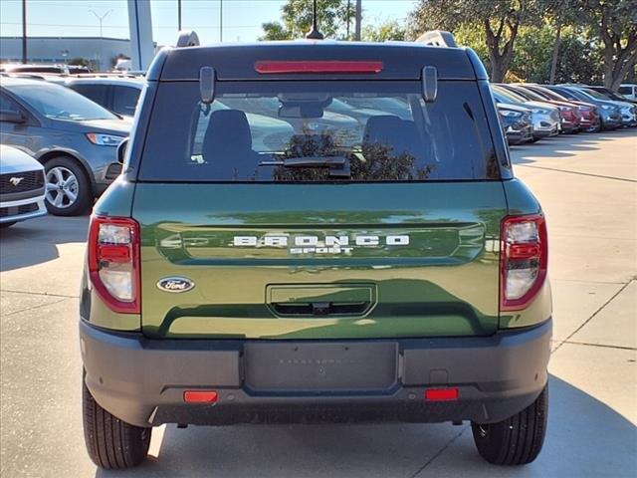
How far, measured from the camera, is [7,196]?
28.8 ft

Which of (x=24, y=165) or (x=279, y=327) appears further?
(x=24, y=165)

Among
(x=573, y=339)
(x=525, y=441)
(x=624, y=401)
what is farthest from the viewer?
(x=573, y=339)

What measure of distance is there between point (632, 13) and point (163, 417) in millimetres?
35156

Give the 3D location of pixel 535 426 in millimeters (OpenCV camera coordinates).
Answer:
(922, 796, 3490)

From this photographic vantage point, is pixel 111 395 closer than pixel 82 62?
Yes

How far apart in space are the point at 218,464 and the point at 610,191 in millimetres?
10922

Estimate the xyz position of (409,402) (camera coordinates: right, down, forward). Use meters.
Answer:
(0.33, 0.59, 2.97)

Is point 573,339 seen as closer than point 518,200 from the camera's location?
No

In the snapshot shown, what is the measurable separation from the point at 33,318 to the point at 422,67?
4.00 m

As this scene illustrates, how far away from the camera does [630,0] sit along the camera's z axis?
33969 millimetres

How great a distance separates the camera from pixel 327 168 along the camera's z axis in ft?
10.0

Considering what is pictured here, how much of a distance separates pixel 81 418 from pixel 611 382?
297 centimetres

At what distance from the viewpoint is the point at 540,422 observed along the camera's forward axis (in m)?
3.49

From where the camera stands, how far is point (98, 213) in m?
3.01

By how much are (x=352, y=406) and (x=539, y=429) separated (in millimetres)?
996

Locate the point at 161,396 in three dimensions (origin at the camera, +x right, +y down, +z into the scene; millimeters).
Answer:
(-564, 568, 2963)

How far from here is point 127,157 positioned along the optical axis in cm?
308

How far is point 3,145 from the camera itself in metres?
9.81

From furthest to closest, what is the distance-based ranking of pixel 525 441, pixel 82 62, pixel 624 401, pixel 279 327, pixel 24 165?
pixel 82 62, pixel 24 165, pixel 624 401, pixel 525 441, pixel 279 327

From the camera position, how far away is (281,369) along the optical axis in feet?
9.65

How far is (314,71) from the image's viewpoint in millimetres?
3117

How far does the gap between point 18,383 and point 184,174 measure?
7.78ft
